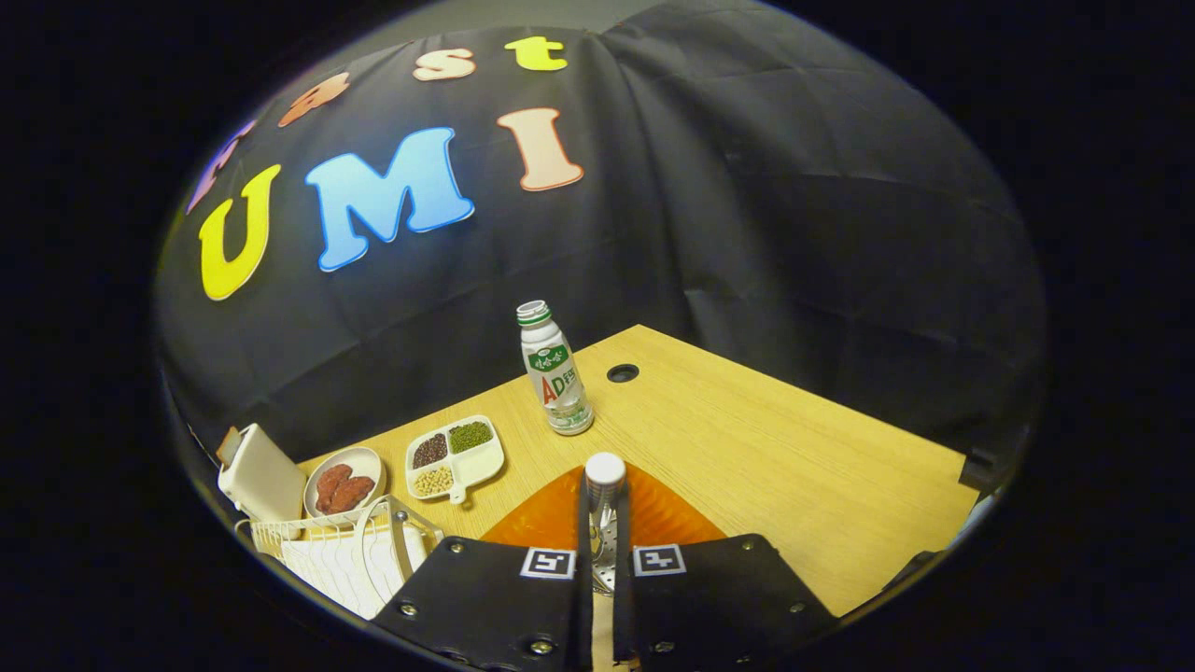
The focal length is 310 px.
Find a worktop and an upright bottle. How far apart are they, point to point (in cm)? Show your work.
Worktop: at (747, 448), depth: about 29.7 cm
Upright bottle: at (555, 369), depth: about 33.1 cm
Difference across the image: about 23.4 cm
Depth difference = 33.1 - 29.7 = 3.4 cm
Straight-line distance = sqrt(difference across the image^2 + depth difference^2) = sqrt(23.4^2 + 3.4^2) = 23.6 cm
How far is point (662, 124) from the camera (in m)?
0.643
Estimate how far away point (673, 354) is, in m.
0.529
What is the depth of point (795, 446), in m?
0.276
